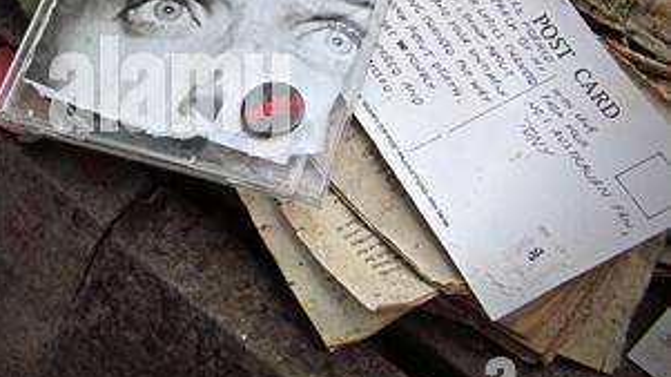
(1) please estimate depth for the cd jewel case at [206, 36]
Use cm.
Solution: Around 87 centimeters
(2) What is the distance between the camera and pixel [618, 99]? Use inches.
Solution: Around 34 inches
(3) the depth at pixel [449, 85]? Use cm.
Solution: Around 86 centimeters
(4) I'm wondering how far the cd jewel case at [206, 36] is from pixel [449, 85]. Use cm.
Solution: Around 11 centimeters
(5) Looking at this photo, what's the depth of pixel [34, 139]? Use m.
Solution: Around 0.87 meters
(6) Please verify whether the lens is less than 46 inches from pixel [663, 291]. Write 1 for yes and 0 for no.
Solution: 1
